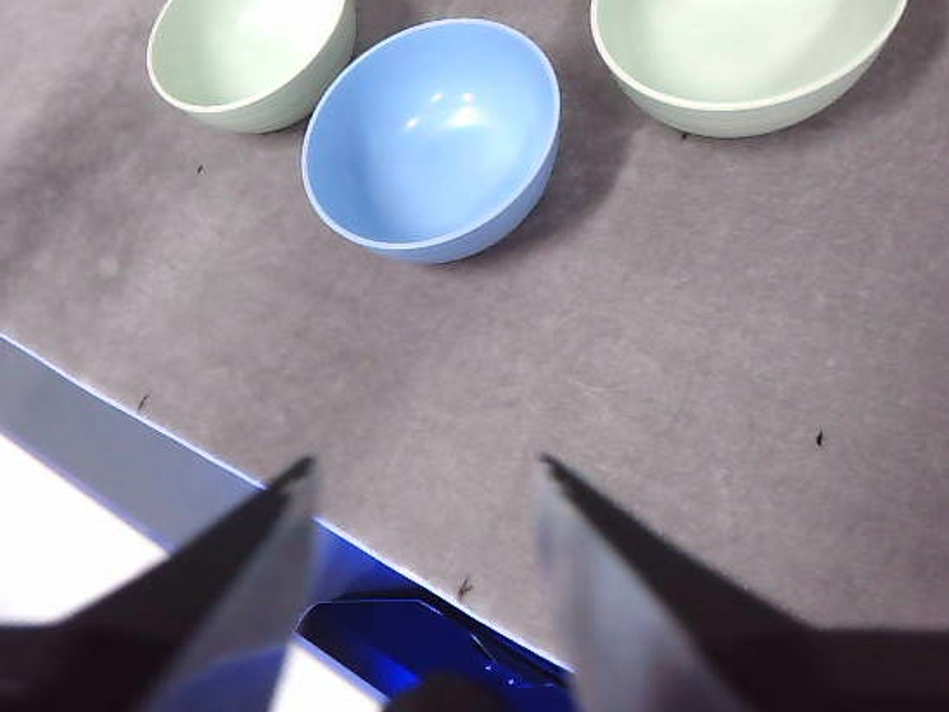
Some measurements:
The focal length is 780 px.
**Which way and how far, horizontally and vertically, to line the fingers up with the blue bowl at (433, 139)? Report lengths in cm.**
right: 0.3cm, up: 1.1cm

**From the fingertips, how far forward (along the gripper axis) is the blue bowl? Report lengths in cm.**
about 34.0cm

